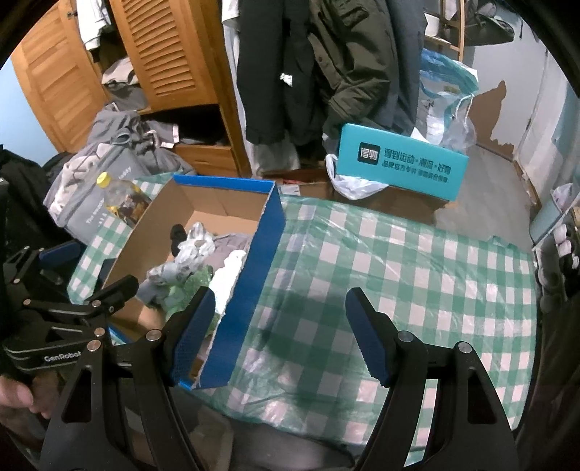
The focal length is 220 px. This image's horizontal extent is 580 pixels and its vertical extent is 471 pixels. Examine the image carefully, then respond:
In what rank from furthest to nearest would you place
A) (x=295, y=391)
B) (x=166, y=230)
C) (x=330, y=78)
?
(x=330, y=78) > (x=166, y=230) > (x=295, y=391)

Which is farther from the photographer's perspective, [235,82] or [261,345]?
[235,82]

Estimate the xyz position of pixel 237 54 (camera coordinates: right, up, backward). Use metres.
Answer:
(-0.127, 0.525, -0.486)

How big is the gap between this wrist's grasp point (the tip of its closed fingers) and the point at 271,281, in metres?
0.236

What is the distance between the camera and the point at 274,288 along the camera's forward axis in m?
0.352

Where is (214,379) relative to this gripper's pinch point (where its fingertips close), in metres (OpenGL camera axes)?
(-0.084, -0.147, -0.101)

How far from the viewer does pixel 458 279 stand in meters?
0.319

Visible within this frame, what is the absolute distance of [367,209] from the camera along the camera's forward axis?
1.337 ft

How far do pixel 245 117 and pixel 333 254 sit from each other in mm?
482

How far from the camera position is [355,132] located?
46.8 cm

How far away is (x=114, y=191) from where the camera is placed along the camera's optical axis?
1.124 feet

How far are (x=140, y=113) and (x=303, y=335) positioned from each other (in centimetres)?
116.3

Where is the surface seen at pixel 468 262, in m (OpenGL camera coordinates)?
(0.372, -0.055, -0.324)

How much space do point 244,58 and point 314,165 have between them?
1.696 feet

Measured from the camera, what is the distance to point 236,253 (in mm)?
311

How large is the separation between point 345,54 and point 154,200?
1.909ft

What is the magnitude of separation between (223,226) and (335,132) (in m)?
0.345

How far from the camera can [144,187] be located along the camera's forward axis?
1.819ft

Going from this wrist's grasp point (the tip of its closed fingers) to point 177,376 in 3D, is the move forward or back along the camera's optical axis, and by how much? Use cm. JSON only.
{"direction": "back", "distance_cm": 6.6}

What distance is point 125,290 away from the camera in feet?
0.443

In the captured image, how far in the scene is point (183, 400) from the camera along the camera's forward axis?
1.265ft

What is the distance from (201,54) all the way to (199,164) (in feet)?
1.794

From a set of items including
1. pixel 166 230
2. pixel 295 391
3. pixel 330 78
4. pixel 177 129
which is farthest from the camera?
pixel 177 129

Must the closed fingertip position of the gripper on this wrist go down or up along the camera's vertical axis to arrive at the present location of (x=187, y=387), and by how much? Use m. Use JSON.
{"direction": "down", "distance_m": 0.132}

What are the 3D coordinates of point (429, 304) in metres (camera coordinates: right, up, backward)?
(0.260, -0.122, -0.314)

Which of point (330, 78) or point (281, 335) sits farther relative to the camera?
point (330, 78)

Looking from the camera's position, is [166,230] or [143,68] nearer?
[166,230]
